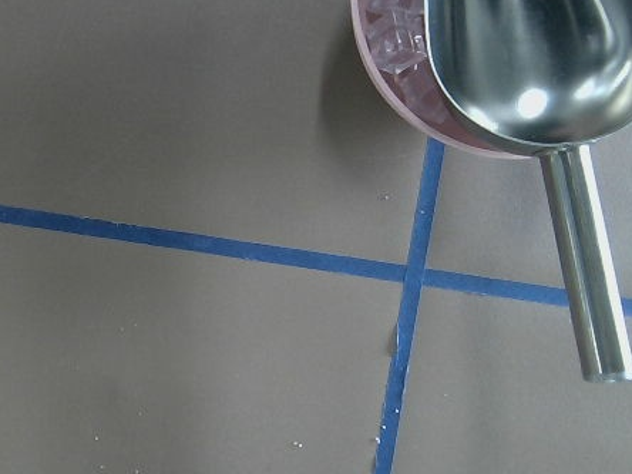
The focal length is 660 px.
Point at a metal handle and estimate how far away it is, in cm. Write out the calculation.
Position in the image: (595, 301)
Edge pixels: (563, 150), (610, 380)
Span in pixels = sqrt((610 - 563)**2 + (380 - 150)**2) = 235 px
Physical span ~ 9.2 cm
Distance from the camera = focal length * physical span / span in pixels = 660 * 9.2 / 235 = 25.8 cm
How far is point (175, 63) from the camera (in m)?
0.364
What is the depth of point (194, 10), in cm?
36.3
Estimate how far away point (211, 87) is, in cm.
36.5
